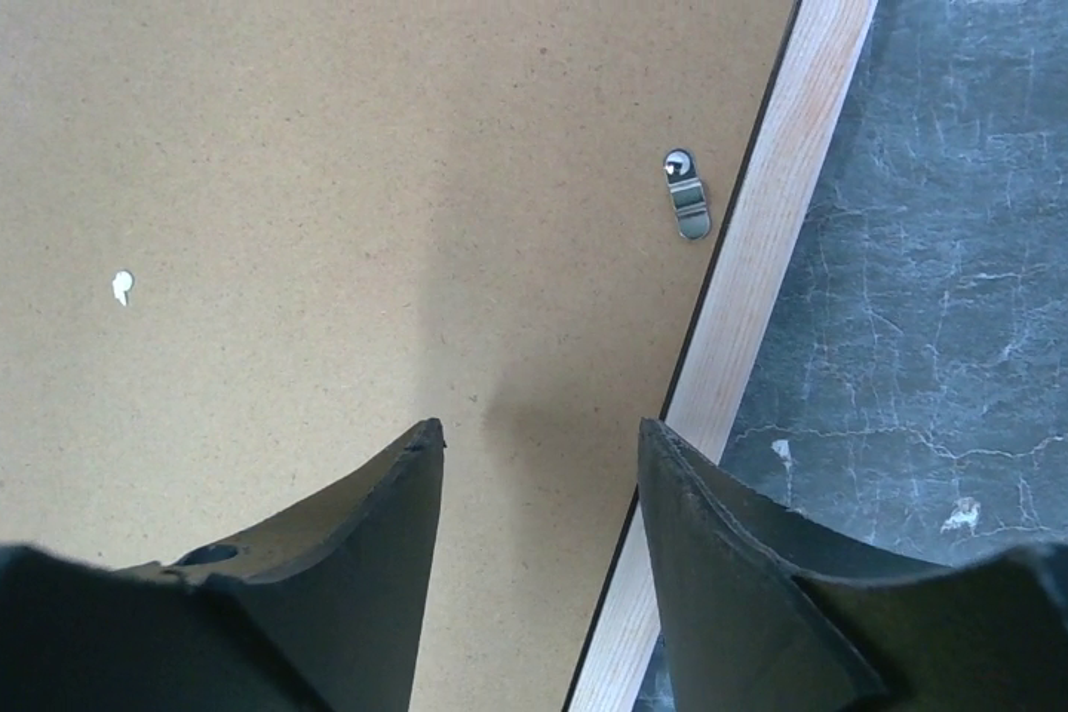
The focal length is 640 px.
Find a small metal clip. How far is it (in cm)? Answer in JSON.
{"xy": [684, 184], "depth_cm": 15.5}
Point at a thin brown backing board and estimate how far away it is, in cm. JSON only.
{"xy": [361, 177], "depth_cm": 16.8}
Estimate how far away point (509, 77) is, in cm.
16.1
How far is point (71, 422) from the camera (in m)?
0.20
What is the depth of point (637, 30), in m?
0.16
